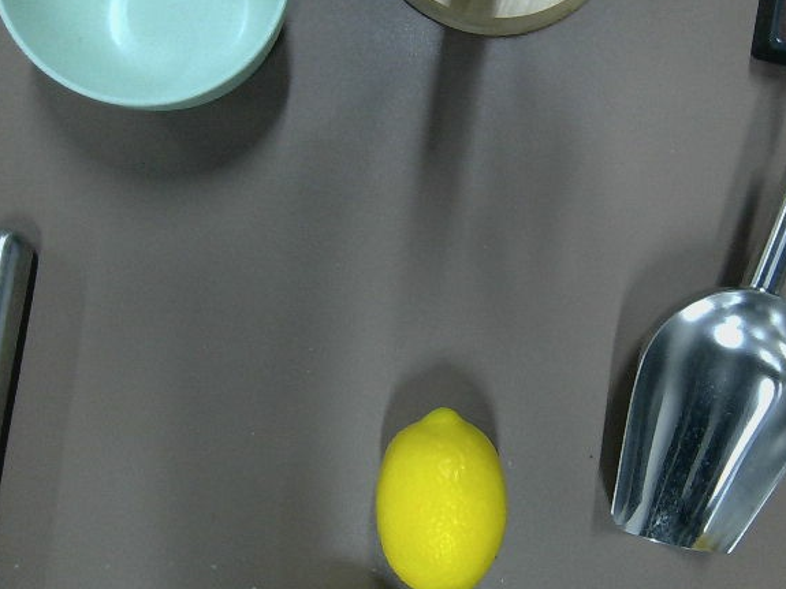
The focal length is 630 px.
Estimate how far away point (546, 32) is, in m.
0.357
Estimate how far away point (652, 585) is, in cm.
35.4
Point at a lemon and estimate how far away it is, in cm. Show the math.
Position in the image: (439, 498)
Edges: (376, 505), (505, 505)
Size in pixels = 505 - 376 = 129 px
Actual size: about 6.1 cm
Depth = focal length * actual size / size in pixels = 630 * 6.1 / 129 = 29.8 cm
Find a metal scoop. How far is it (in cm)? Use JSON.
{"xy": [732, 388], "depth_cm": 32.8}
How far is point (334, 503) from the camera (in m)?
0.344
